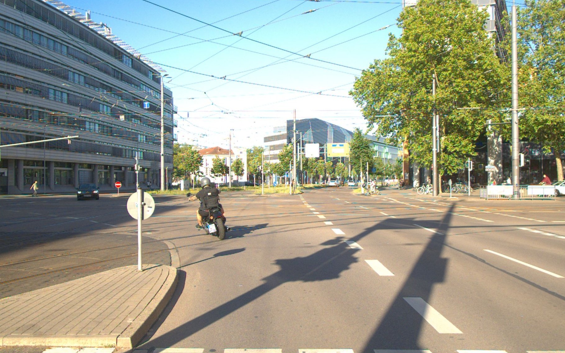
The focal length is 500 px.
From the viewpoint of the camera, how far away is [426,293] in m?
6.86

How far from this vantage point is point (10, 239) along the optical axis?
1397 cm

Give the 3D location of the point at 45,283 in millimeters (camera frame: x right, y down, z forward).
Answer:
(-3503, 1513, 7515)

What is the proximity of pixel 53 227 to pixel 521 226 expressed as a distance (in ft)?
51.1

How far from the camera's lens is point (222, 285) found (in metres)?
7.44

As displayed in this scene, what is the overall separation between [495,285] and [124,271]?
5549mm

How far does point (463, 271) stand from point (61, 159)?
7176cm

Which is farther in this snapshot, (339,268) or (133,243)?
(133,243)

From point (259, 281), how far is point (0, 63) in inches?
2531

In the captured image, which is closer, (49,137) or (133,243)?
(133,243)

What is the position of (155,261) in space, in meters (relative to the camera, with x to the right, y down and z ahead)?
(-2.35, 1.50, 9.33)

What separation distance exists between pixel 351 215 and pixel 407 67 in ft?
104

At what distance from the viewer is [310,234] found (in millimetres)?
14093

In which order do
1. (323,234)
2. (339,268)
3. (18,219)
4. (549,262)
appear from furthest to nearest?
(18,219) → (323,234) → (549,262) → (339,268)

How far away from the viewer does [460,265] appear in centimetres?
894

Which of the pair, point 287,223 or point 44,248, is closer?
point 44,248

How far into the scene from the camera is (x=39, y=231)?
1614 cm

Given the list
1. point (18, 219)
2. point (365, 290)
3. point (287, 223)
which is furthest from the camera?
point (18, 219)

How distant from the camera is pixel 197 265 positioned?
29.3ft

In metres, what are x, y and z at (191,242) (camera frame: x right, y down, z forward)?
(-2.25, 1.56, 12.50)

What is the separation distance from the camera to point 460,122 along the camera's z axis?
173ft

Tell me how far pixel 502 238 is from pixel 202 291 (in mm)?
9062

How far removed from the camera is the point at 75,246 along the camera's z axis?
11902mm
